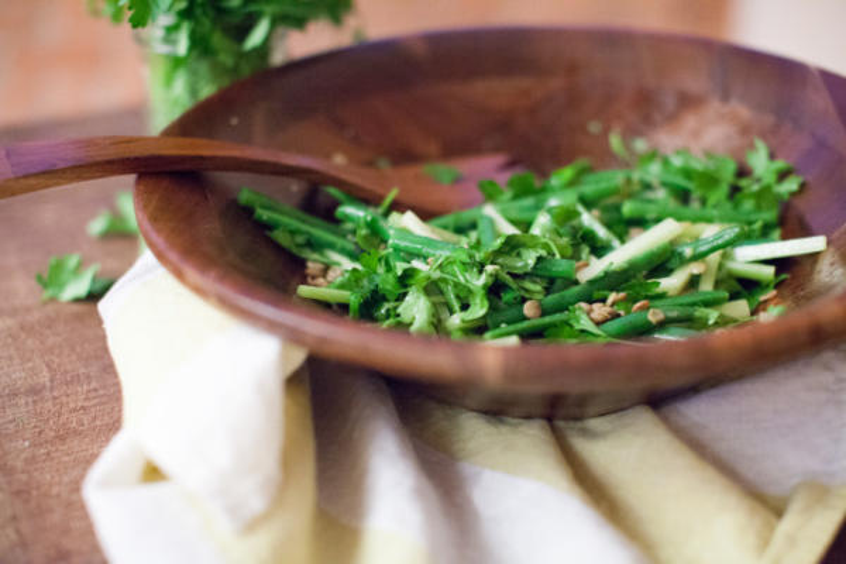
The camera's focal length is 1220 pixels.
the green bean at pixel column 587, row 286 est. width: 0.7 centimeters.
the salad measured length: 21.8 centimeters.
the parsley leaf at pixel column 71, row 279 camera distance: 52.4 centimeters.
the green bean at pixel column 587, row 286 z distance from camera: 46.4 centimeters.
